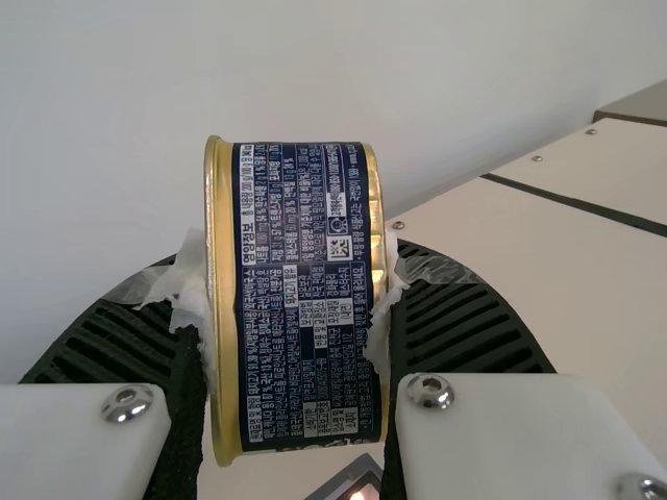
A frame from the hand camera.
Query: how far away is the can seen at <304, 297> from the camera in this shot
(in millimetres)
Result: about 100 mm
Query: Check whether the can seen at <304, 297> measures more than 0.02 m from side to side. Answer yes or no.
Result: yes
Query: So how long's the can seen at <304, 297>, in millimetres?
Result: about 77 mm
